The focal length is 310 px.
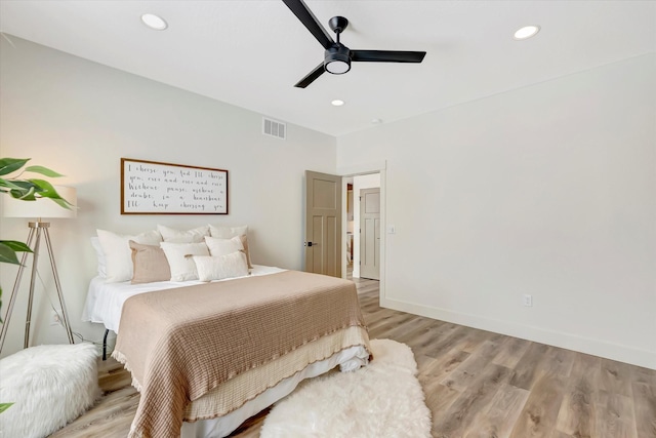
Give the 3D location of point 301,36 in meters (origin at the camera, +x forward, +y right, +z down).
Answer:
(2.37, -0.20, -1.38)

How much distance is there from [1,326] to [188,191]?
1.77m

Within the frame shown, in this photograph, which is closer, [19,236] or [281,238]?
[19,236]

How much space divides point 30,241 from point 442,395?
10.7 feet

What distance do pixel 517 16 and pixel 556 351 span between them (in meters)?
2.85

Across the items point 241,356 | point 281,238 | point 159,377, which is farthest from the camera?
point 281,238

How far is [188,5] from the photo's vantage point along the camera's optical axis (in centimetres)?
206

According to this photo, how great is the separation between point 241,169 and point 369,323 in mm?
2388

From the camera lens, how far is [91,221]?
272 cm

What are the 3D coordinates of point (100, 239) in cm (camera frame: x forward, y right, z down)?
(259, -188, 17)

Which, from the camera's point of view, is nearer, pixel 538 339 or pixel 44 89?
pixel 44 89

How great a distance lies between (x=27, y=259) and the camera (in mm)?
2439

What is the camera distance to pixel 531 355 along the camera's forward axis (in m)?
2.83

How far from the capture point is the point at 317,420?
188cm

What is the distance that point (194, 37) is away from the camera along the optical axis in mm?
2383

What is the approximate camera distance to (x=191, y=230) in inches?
127

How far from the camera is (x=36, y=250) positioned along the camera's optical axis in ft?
7.77

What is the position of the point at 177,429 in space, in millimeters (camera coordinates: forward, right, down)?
(1509, -724, 1014)

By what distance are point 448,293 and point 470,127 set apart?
1.96m

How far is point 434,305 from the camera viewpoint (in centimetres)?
387

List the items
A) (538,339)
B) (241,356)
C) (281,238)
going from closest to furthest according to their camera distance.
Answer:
(241,356) → (538,339) → (281,238)

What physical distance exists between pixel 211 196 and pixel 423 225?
2587 millimetres

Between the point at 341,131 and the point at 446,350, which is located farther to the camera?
the point at 341,131
